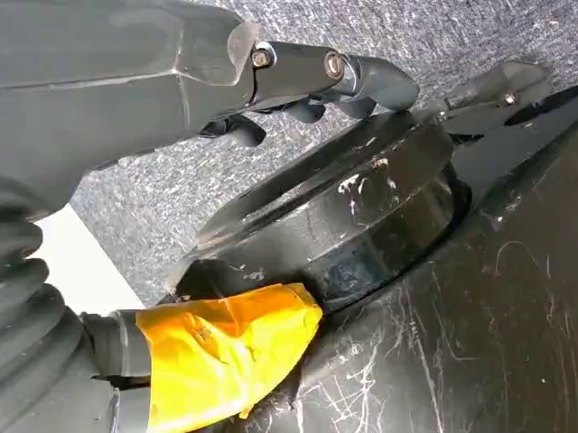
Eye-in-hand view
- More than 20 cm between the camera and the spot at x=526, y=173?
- No
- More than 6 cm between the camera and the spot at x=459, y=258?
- Yes
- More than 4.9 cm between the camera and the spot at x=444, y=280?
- Yes
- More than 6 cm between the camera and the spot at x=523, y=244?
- Yes
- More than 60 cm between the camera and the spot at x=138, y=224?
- Yes
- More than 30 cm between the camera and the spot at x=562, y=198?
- No
